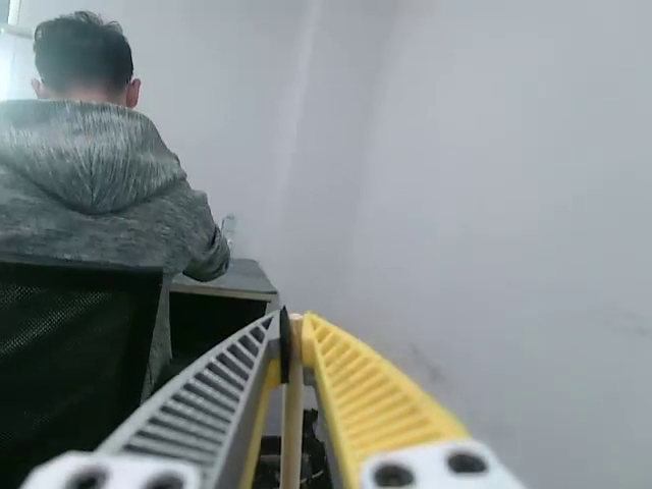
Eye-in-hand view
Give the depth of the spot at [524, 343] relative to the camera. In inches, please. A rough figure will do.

around 30 inches

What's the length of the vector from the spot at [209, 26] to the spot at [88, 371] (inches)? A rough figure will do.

around 50 inches

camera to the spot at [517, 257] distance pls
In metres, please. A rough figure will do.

around 0.78 metres

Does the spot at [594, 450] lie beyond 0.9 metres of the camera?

no

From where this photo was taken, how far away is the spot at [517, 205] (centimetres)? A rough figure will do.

around 78 centimetres

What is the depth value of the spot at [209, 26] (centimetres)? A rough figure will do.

around 152 centimetres

